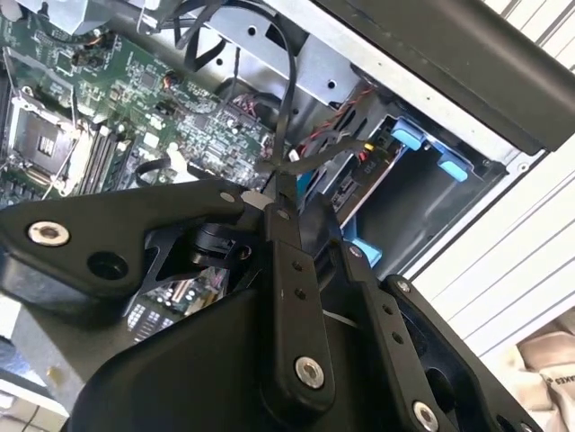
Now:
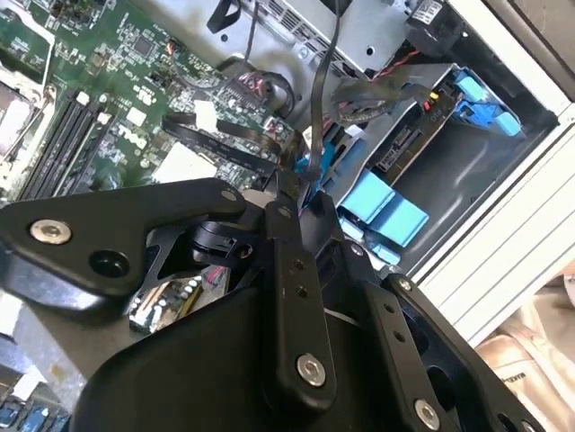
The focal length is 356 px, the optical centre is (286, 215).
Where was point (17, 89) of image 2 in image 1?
[59, 125]
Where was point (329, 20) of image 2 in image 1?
[286, 59]
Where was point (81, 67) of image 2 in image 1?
[102, 102]
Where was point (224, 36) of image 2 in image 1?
[218, 60]
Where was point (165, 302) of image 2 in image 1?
[194, 292]
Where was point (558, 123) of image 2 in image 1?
[507, 172]
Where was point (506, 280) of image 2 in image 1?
[543, 285]
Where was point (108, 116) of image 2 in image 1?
[127, 143]
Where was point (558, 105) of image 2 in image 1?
[504, 155]
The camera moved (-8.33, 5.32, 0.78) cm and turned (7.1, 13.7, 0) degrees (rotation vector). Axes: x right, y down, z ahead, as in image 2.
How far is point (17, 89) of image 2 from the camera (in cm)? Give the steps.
In image 1: (59, 125)
Lens distortion: small
With the camera's turn undone = (59, 125) rotated by (-7.1, -13.7, 0) degrees = (-76, 157)
Disparity in x = -76 − 17 = -93 px
Pixels from centre = -76 − 286 = -362 px
Depth = (focal length × move right − pixels from centre × move ahead) / disparity = (356 × (-8.33) − (-362) × 0.78) / (-93) = (-2965.48 − (-282.36)) / (-93) = -2683.12 / (-93) = 28.9 cm
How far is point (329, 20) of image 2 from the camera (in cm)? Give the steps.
In image 1: (286, 59)
Lens distortion: small
With the camera's turn undone = (286, 59) rotated by (-7.1, -13.7, 0) degrees = (201, 106)
Disparity in x = 201 − 329 = -128 px
Pixels from centre = 201 − 286 = -85 px
Depth = (focal length × move right − pixels from centre × move ahead) / disparity = (356 × (-8.33) − (-85) × 0.78) / (-128) = (-2965.48 − (-66.3)) / (-128) = -2899.18 / (-128) = 22.6 cm
